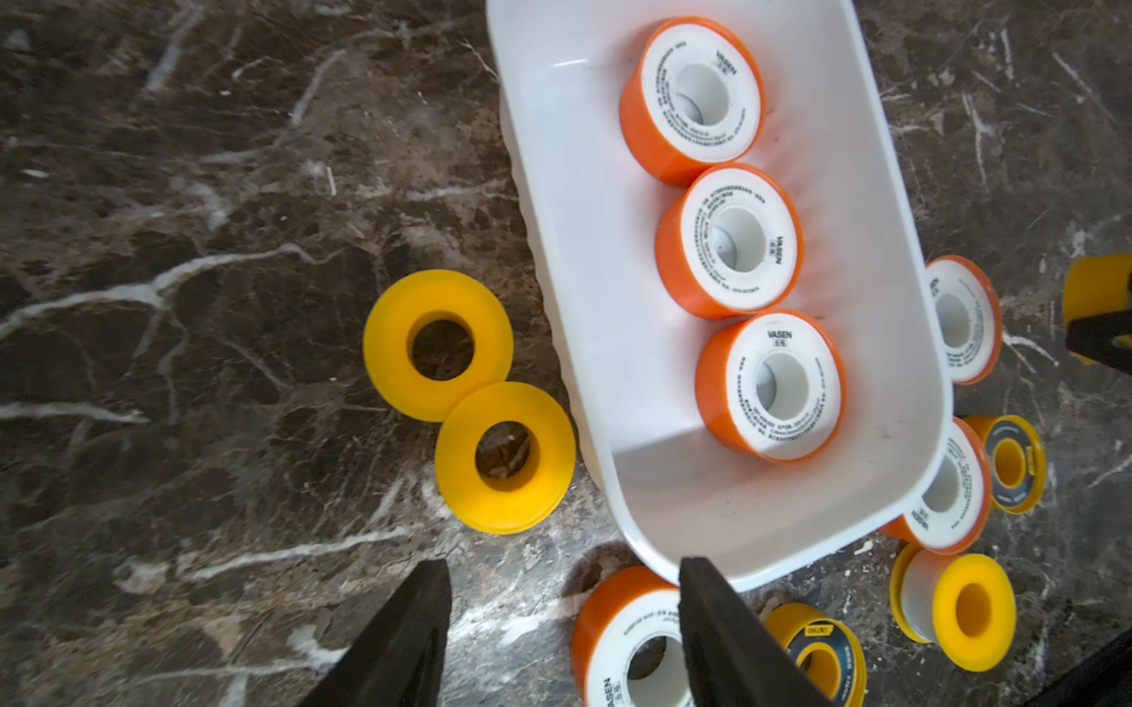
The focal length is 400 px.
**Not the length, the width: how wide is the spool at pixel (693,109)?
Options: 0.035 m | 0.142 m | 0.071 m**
0.071 m

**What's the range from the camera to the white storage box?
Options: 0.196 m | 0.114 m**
0.196 m

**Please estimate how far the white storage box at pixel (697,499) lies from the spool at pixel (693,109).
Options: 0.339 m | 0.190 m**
0.190 m

